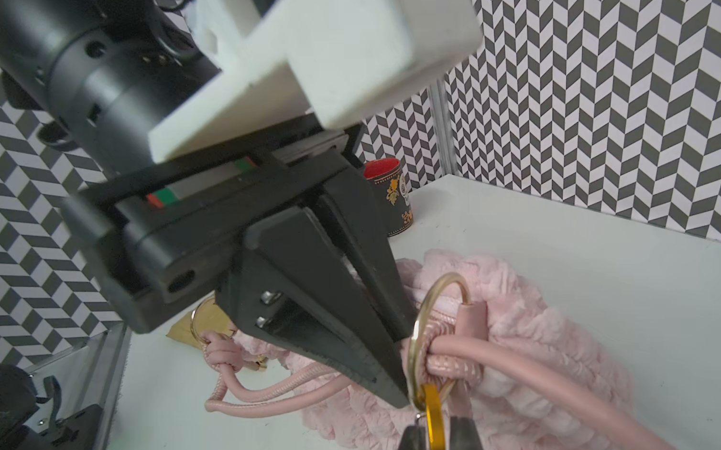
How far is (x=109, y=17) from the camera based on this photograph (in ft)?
0.40

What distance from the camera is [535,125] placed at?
509 millimetres

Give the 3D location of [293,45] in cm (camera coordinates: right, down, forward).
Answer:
(-1.1, -3.0, 6.2)

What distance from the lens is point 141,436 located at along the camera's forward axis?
36.2cm

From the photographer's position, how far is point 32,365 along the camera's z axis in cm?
57.0

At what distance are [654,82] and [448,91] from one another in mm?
377

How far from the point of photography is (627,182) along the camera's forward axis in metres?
0.41

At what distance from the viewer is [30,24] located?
0.391ft

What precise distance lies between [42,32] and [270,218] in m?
0.09

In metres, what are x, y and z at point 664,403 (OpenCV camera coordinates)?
(0.239, 0.131, 0.213)

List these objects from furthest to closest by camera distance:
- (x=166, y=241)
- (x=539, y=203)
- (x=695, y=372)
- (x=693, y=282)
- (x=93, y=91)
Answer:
(x=539, y=203) → (x=693, y=282) → (x=695, y=372) → (x=93, y=91) → (x=166, y=241)

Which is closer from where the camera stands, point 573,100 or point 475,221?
point 573,100

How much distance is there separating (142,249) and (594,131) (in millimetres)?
533

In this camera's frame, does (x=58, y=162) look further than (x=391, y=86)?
Yes

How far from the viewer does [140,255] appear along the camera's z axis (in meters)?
0.08

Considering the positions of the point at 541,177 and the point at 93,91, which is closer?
the point at 93,91

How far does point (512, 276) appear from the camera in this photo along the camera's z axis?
12.1cm

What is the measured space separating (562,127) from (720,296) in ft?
0.94

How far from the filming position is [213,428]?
0.34 m

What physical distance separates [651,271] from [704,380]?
0.474ft

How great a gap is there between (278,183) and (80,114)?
69 millimetres

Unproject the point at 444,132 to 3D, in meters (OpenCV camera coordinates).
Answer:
(0.199, -0.196, 0.730)

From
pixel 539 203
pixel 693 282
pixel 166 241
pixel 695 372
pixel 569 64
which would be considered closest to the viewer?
pixel 166 241
